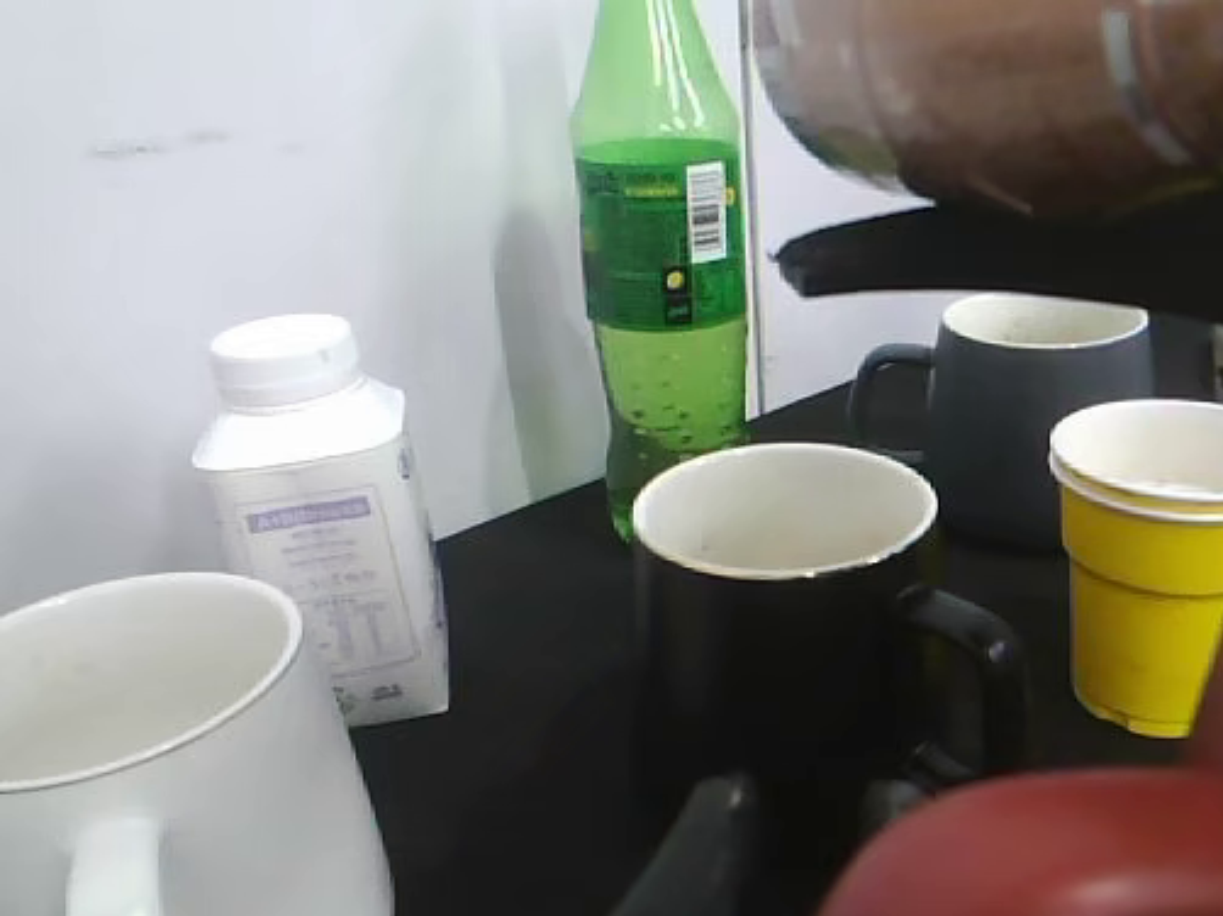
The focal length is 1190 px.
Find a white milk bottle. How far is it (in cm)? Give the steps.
Position in the image: (320, 512)
Edges: (277, 318), (357, 727)
Size in the image = sqrt((357 - 277)**2 + (727 - 318)**2) = 417 px
Real size ~ 12.5 cm
Depth = focal length * real size / size in the image = 1190 * 12.5 / 417 = 35.7 cm
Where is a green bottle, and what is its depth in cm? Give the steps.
Position in the image: (654, 244)
Edges: (585, 274), (746, 261)
Size in the image = sqrt((746 - 585)**2 + (274 - 261)**2) = 162 px
Real size ~ 5.9 cm
Depth = focal length * real size / size in the image = 1190 * 5.9 / 162 = 43.3 cm
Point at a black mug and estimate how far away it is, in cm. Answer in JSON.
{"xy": [780, 634], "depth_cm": 28.6}
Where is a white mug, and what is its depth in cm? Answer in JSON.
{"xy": [147, 831], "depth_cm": 22.1}
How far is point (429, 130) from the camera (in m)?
0.45
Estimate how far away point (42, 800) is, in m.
0.22
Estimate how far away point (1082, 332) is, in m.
0.48
